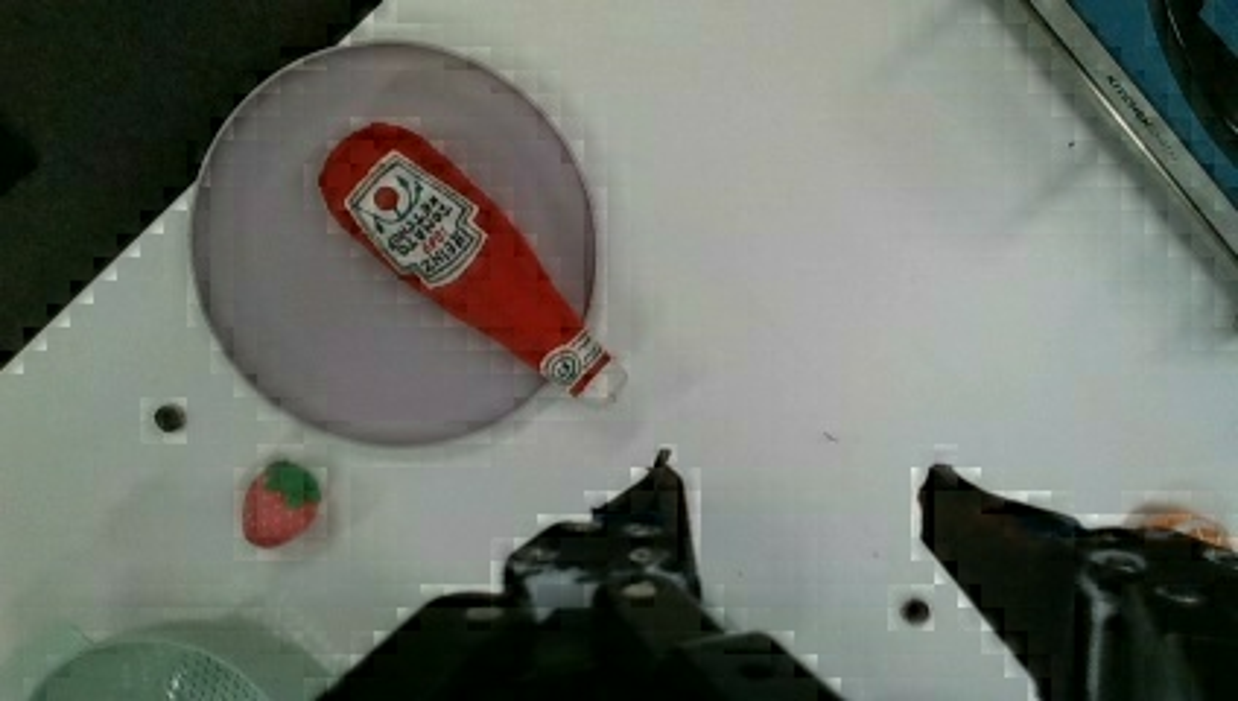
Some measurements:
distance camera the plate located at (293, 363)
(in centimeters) I'd say 53.8cm.
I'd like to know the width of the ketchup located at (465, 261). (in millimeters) I'd estimate 59mm.
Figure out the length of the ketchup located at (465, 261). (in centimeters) Best guess, 20.5cm.
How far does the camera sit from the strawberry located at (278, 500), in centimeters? It's roughly 52.6cm from the lens.
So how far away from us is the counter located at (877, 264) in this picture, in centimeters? It's about 55.2cm away.
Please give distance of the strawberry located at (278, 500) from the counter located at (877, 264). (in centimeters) Around 38.3cm.
